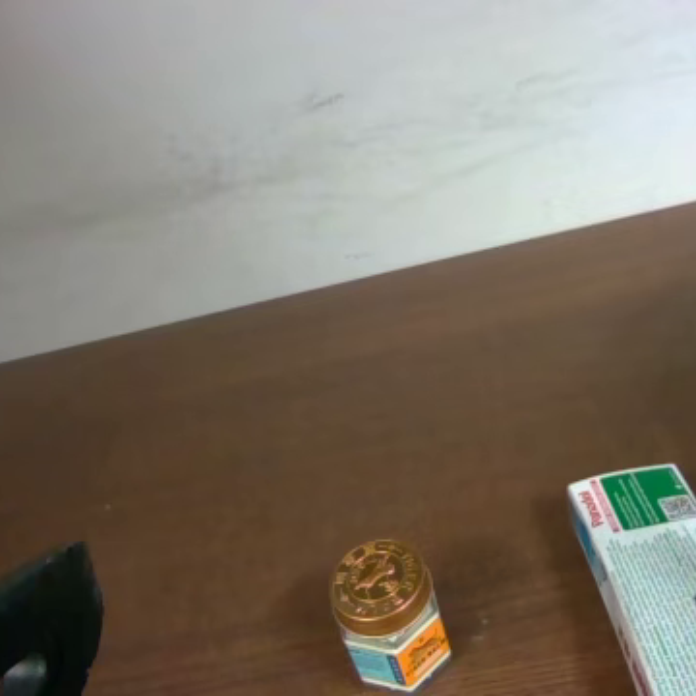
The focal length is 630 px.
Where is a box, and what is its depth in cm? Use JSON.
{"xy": [640, 521], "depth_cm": 26.7}
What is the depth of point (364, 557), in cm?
25.4
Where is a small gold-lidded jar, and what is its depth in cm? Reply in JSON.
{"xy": [381, 596], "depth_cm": 23.6}
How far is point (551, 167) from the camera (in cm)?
59.7
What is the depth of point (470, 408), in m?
0.41
